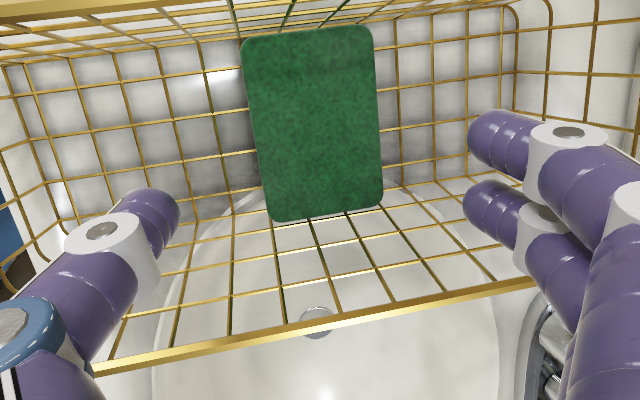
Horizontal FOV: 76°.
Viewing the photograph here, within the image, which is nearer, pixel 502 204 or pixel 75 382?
pixel 75 382

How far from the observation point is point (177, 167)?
0.239 m

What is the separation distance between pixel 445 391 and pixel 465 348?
0.066m

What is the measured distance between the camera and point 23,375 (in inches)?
2.56

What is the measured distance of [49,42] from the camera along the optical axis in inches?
6.24

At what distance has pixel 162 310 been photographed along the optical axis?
173 millimetres

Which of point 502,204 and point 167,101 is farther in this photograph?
point 167,101

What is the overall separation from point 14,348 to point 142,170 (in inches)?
7.02

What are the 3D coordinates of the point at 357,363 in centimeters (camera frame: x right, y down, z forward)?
(4.2, 18.1, 45.4)

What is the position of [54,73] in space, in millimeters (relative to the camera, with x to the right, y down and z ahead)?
(-137, -65, 212)

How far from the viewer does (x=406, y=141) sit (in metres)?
0.257

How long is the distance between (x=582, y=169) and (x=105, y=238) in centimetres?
10.9

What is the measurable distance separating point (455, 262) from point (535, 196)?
0.222 metres

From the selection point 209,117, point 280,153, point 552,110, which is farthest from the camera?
point 552,110

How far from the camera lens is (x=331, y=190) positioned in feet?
0.722

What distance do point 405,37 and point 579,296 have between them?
18.7 centimetres

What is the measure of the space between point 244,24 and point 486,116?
0.153m

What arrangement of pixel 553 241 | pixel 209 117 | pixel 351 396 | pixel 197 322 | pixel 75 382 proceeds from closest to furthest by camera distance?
pixel 75 382 → pixel 553 241 → pixel 209 117 → pixel 197 322 → pixel 351 396

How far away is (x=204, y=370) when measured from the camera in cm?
36.6

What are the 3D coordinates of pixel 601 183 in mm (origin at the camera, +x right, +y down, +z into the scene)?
(54, -3, 78)

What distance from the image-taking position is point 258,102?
199 millimetres

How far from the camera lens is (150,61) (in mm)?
218

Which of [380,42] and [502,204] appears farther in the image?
[380,42]
